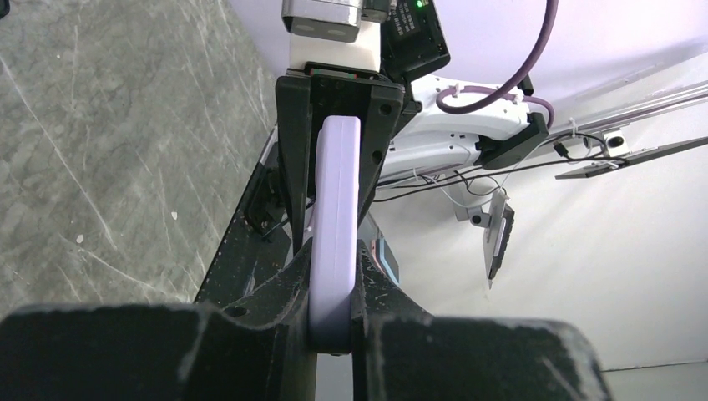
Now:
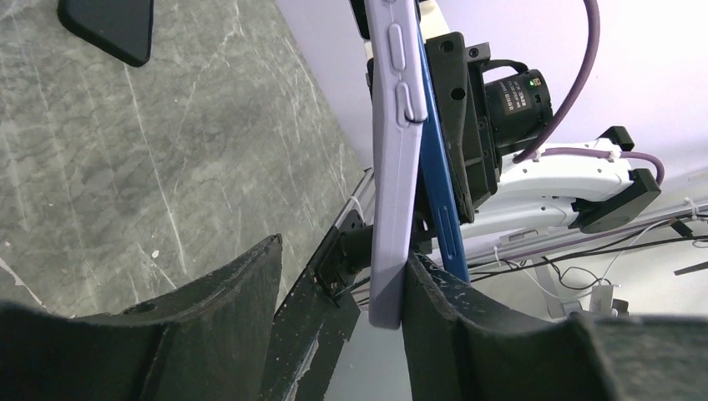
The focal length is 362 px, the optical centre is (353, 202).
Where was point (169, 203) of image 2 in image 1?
[82, 182]
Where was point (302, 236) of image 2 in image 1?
[228, 182]
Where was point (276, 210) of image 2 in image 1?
[198, 160]
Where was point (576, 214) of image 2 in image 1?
[479, 152]
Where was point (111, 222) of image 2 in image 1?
[22, 219]
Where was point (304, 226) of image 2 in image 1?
[229, 171]
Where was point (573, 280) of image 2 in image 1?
[478, 185]
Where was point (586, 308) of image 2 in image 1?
[486, 211]
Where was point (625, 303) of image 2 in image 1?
[512, 212]
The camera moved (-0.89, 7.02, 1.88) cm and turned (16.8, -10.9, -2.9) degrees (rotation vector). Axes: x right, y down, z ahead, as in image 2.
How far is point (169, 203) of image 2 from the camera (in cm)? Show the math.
In image 1: (82, 182)
Lens distortion: small
Without the rotation = (82, 182) rotated by (-16.8, 10.9, 2.9) degrees = (172, 275)
Disparity in y = 275 − 203 = 72 px
Pixels from centre = 275 − 202 = 73 px
Depth = (focal length × move down − pixels from centre × move ahead) ÷ disparity = (362 × 7.02 − 73 × 1.88) ÷ 72 = (2541.24 − 137.24) ÷ 72 = 2404 ÷ 72 = 33.4 cm
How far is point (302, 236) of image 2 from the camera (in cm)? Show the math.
In image 1: (228, 182)
Lens distortion: small
Without the rotation = (228, 182) rotated by (-16.8, 10.9, 2.9) degrees = (298, 284)
Disparity in y = 284 − 236 = 48 px
Pixels from centre = 284 − 202 = 82 px
Depth = (focal length × move down − pixels from centre × move ahead) ÷ disparity = (362 × 7.02 − 82 × 1.88) ÷ 48 = (2541.24 − 154.16) ÷ 48 = 2387.08 ÷ 48 = 49.7 cm
